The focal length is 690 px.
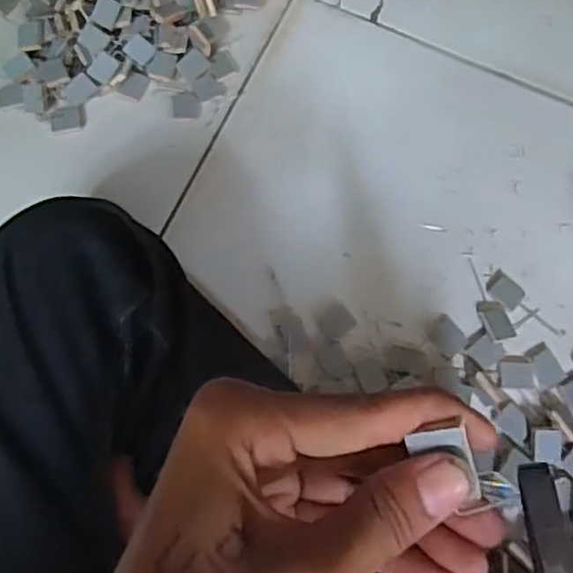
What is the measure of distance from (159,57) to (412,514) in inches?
17.82

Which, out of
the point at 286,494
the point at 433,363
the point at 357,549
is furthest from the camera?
the point at 433,363

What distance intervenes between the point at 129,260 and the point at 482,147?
0.322 m

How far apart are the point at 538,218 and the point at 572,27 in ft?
0.637

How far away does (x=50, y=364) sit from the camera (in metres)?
0.399

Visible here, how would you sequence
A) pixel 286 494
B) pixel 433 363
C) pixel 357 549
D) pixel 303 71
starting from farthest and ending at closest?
pixel 303 71, pixel 433 363, pixel 286 494, pixel 357 549

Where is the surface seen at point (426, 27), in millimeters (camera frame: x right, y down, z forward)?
(129, -237, 609)

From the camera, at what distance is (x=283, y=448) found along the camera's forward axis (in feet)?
0.751

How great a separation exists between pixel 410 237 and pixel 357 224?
4.4 cm

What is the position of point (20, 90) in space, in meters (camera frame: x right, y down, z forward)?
(-0.222, -0.164, 0.556)

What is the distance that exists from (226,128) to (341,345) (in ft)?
0.658

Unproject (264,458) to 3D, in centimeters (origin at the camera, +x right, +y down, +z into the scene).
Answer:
(-0.7, 5.1, 22.7)

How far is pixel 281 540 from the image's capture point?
217 millimetres

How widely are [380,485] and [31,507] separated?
234 millimetres

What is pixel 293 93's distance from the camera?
58.3 cm

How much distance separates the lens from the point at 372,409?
0.761 ft

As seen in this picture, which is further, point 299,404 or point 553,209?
point 553,209

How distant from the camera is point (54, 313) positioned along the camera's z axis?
1.321ft

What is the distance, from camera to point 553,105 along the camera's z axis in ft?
1.949

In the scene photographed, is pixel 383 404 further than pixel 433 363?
No

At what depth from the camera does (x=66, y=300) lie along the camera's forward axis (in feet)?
1.327

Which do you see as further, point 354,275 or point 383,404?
point 354,275

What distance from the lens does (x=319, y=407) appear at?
0.759 feet
